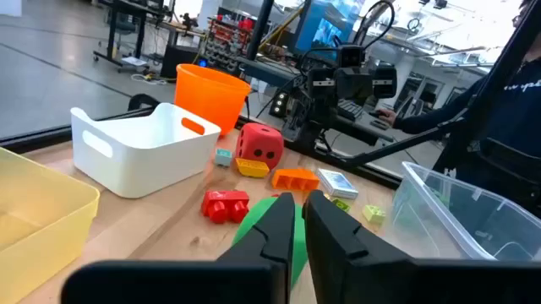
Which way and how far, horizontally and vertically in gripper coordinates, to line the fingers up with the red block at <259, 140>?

You'd move 3.8 centimeters left and 10.5 centimeters down.

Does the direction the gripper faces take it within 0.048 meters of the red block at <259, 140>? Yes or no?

no

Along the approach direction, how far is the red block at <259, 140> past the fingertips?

42.7 centimeters ahead.

